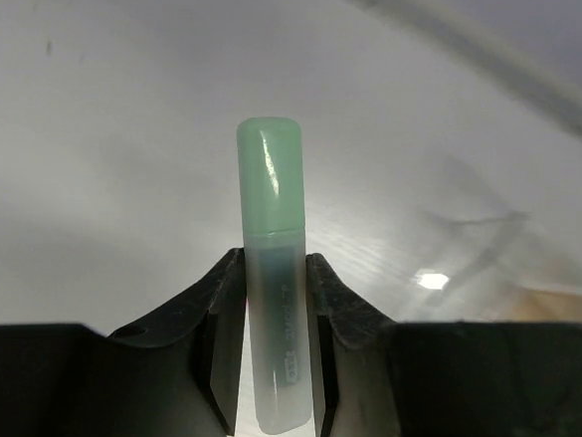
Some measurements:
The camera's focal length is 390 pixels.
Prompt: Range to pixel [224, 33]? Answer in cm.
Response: 25.1 centimeters

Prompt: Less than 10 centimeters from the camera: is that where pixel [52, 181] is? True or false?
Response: False

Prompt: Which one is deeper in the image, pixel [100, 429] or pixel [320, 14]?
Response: Pixel [320, 14]

